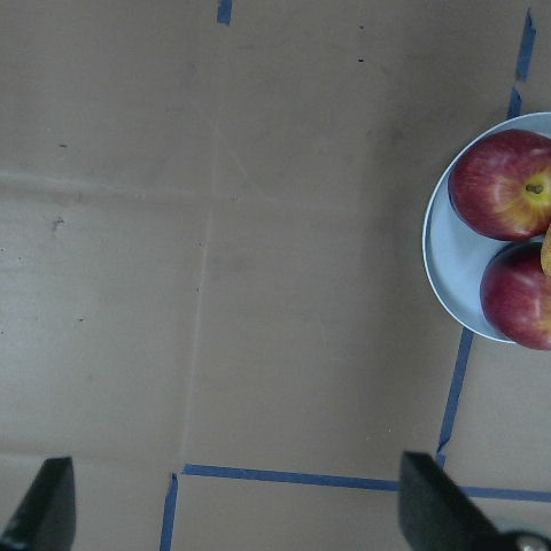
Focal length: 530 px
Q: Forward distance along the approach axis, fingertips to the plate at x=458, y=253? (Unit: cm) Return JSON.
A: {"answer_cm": 27.8}
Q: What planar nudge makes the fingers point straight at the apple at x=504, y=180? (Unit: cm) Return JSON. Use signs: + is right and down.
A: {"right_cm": 19.6, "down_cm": -10.4}
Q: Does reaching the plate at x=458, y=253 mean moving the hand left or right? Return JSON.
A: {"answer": "right"}
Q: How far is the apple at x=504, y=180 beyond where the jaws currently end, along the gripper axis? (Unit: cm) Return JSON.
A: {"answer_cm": 20.5}
